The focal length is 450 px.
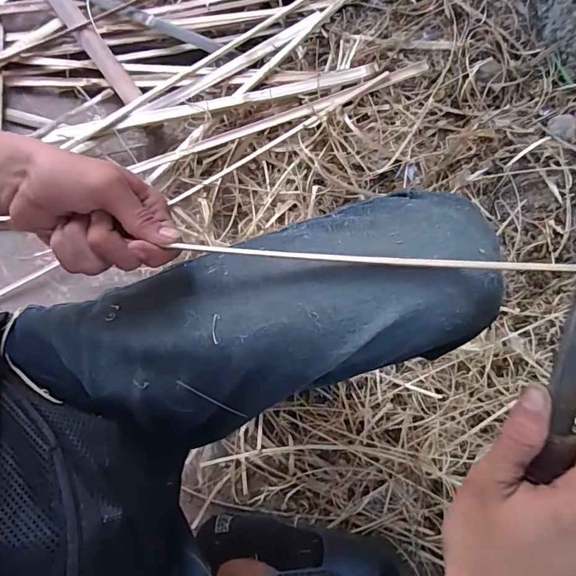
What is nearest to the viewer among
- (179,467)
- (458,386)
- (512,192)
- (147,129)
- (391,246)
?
(391,246)

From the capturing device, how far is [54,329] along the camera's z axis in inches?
15.99

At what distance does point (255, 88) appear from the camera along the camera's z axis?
89.1cm

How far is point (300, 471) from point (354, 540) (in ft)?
0.417

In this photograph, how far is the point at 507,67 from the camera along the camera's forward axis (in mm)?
849

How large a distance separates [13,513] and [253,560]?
357 mm

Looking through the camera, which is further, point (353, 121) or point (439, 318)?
point (353, 121)

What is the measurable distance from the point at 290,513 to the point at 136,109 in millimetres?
781

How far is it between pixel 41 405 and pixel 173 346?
140 millimetres

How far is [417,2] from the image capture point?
0.893 metres

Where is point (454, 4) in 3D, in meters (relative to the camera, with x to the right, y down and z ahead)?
(0.341, -0.581, 0.871)

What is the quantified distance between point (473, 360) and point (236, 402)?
49.4 centimetres

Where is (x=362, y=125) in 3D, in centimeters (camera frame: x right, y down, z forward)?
(14.6, -31.7, 84.6)

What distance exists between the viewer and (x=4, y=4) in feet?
3.154

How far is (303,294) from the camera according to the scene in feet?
1.019

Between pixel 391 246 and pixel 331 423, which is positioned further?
pixel 331 423

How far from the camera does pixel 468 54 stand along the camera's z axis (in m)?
0.845

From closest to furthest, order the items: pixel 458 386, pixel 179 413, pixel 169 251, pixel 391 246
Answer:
pixel 391 246 < pixel 169 251 < pixel 179 413 < pixel 458 386

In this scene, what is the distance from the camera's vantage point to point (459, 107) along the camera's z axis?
85.2cm

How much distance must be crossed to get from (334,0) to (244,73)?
0.869 ft

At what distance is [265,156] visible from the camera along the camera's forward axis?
88.8 centimetres

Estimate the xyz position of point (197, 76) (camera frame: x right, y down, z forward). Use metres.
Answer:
(-0.184, -0.437, 0.909)

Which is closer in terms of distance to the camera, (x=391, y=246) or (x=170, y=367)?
(x=391, y=246)
